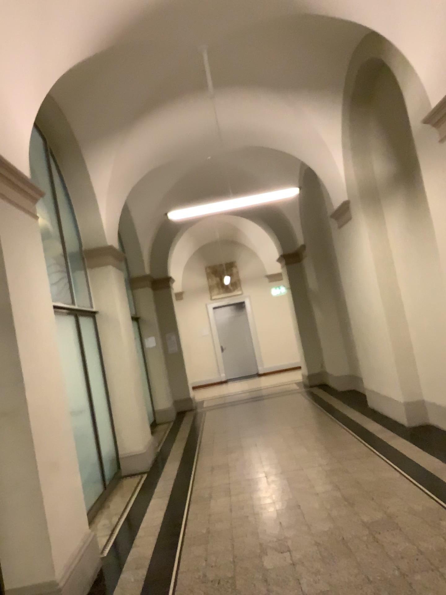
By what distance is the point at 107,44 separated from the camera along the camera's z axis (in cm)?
496

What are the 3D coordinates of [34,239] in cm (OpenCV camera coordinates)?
(-134, -37, 357)

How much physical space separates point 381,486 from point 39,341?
121 inches

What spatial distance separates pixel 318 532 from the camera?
12.1 ft

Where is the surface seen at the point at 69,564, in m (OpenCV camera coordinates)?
(-1.00, 1.80, 3.28)

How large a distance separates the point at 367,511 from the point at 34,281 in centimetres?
303

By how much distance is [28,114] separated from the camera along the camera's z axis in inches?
149

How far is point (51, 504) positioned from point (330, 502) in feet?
7.43

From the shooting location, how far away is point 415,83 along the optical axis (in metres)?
4.25

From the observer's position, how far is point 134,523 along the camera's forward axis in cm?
453

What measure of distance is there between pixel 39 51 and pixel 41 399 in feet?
8.60

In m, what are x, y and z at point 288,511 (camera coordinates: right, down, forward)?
(0.55, 1.84, 4.16)

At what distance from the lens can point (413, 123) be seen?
4.45 meters

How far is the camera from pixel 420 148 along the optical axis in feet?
14.7

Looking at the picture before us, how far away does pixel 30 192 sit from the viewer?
12.0 ft

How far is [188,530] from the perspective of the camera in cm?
417
